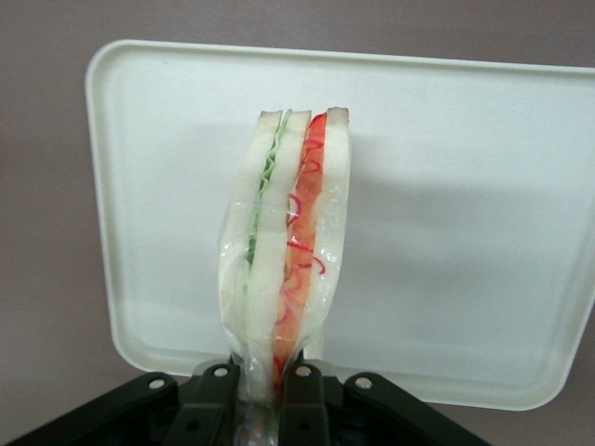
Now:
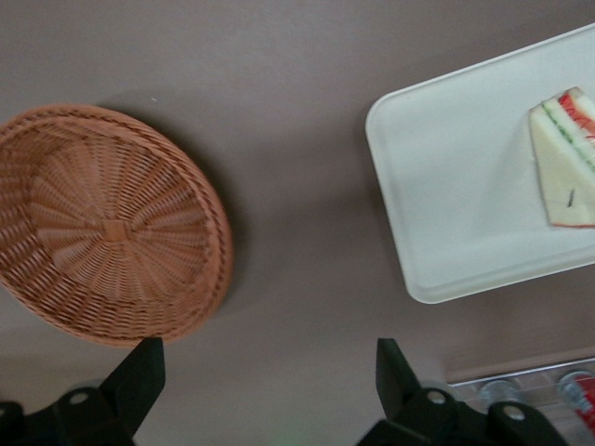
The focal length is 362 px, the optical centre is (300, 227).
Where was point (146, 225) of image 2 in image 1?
out of view
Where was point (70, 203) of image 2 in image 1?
out of view
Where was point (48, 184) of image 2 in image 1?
out of view
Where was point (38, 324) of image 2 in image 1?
out of view
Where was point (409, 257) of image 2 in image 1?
[129, 295]
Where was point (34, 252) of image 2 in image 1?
out of view
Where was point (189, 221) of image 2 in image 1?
out of view
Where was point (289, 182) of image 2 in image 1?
out of view
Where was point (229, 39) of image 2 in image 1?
out of view
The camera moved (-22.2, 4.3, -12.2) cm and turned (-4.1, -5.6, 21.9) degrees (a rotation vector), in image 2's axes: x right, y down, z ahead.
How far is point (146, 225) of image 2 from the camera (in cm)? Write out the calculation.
In image 1: out of view, so can't triangulate
Depth ≈ 42.9 cm
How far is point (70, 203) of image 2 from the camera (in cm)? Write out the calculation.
In image 1: out of view, so can't triangulate
Depth ≈ 42.4 cm
